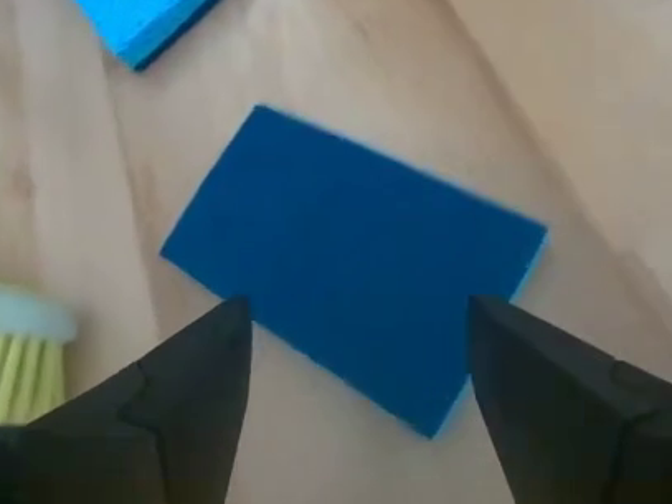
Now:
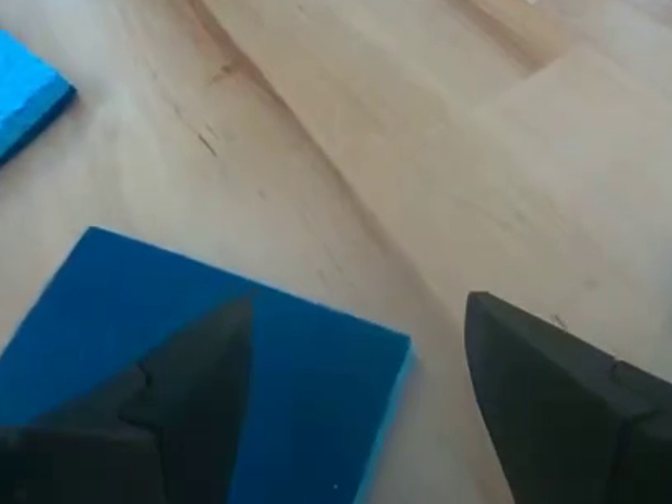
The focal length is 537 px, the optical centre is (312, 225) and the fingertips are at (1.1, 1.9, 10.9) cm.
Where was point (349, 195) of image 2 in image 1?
[498, 89]
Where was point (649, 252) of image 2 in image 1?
out of view
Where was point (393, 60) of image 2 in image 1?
out of view
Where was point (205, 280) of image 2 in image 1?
[360, 161]
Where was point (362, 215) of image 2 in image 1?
[509, 109]
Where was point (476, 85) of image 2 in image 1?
out of view
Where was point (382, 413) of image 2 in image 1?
[514, 290]
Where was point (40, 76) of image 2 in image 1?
out of view
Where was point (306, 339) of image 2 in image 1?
[451, 220]
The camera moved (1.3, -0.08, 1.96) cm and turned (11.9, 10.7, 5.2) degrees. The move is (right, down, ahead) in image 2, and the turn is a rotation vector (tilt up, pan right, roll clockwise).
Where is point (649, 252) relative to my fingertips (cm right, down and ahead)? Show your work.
Same point in image 1: out of view, so can't triangulate
Estimated depth ≈ 13.6 cm
Right of the camera = (x − centre x) × depth ÷ focal length = (649 − 312) × 13.6 ÷ 537 = 8.5 cm
Down from the camera = (y − centre y) × depth ÷ focal length = (252 − 225) × 13.6 ÷ 537 = 0.7 cm
Offset = (right, down, depth) − fingertips = (8.5, 0.7, 13.6) − (1.1, 1.9, 10.9) = (7.4, -1.2, 2.7) cm
Between the fingers? no
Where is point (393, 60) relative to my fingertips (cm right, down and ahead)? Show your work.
Same point in image 1: out of view, so can't triangulate
Estimated depth ≈ 18.9 cm
Right of the camera = (x − centre x) × depth ÷ focal length = (393 − 312) × 18.9 ÷ 537 = 2.9 cm
Down from the camera = (y − centre y) × depth ÷ focal length = (60 − 225) × 18.9 ÷ 537 = -5.8 cm
Offset = (right, down, depth) − fingertips = (2.9, -5.8, 18.9) − (1.1, 1.9, 10.9) = (1.8, -7.7, 8.0) cm
Between the fingers? no
